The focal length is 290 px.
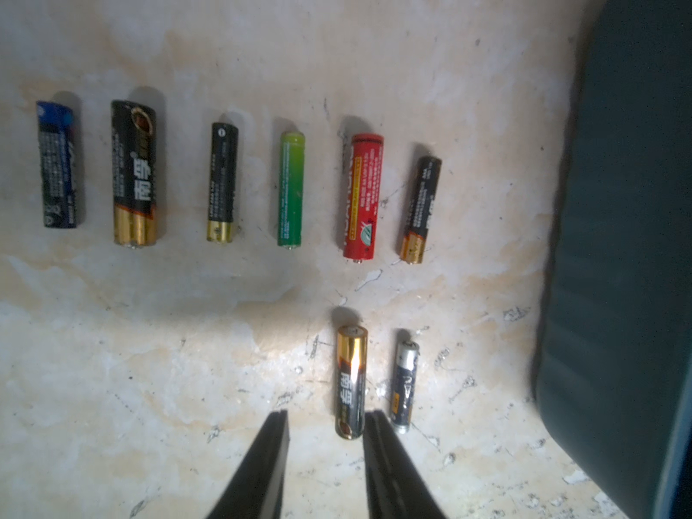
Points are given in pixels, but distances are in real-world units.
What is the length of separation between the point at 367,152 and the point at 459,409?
0.13 metres

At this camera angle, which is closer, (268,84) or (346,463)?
(268,84)

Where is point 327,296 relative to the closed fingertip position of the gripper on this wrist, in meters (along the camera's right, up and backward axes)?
(-0.005, 0.034, -0.040)

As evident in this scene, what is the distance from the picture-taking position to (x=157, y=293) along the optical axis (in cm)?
12.2

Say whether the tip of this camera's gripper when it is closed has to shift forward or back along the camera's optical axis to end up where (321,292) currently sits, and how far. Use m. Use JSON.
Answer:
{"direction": "forward", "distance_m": 0.039}

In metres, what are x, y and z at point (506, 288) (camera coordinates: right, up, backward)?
(0.081, -0.014, -0.150)

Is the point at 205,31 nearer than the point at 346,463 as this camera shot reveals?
Yes

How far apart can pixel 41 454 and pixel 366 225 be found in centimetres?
17.5

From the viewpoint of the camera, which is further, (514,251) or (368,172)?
(514,251)

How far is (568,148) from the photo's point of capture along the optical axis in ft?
0.47

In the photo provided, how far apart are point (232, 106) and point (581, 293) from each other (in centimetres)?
16.1

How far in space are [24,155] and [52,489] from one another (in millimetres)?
141

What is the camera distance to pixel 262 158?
12.1 cm

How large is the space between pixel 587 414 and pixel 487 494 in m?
0.09

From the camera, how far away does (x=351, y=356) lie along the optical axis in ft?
0.42

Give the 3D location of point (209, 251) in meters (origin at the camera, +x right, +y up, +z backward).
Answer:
(-0.059, 0.003, -0.123)

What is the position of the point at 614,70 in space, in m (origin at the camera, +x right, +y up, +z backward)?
(0.102, 0.068, -0.115)

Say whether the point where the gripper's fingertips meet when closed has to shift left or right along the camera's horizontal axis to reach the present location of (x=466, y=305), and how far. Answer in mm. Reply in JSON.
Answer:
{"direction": "right", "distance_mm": 64}

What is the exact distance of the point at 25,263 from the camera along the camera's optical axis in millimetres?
112

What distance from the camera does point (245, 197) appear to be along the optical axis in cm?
12.2

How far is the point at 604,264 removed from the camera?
0.377 ft

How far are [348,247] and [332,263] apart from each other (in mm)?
14

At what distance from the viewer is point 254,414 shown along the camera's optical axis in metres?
0.14

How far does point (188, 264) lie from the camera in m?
0.12

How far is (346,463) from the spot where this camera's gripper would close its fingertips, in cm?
7.5
